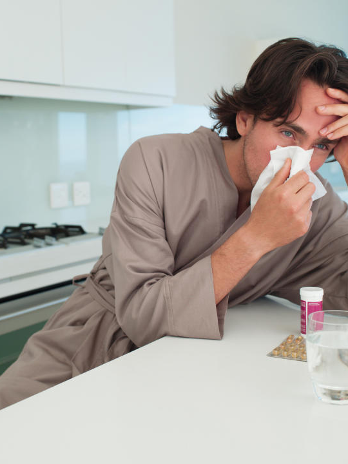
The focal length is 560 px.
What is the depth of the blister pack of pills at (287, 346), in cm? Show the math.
Edges: (267, 354), (306, 354)
True size ≈ 6.5 cm
Size in the image = 306 - 267 = 39 px
Distance from the camera = focal length × true size / size in the image = 560 × 6.5 / 39 = 93.3 cm
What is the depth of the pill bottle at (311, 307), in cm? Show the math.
Edges: (305, 287), (305, 334)
True size ≈ 8.4 cm
Size in the image = 334 - 287 = 47 px
Distance from the camera = focal length × true size / size in the image = 560 × 8.4 / 47 = 100.1 cm
